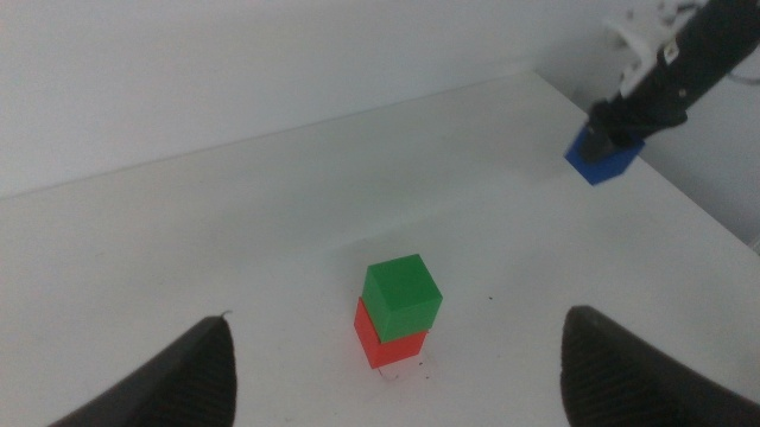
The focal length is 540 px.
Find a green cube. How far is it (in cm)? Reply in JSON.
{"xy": [401, 297], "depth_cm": 45.1}
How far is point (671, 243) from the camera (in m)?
0.69
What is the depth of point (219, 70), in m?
0.63
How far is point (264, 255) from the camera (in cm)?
59.4
